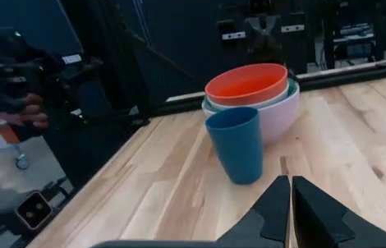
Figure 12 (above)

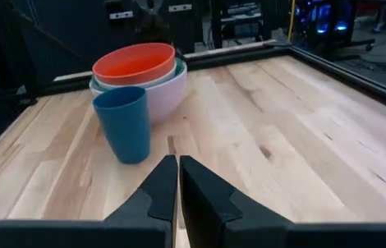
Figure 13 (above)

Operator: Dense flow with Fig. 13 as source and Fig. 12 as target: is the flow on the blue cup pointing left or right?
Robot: right
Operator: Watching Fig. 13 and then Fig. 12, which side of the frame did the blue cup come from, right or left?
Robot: left
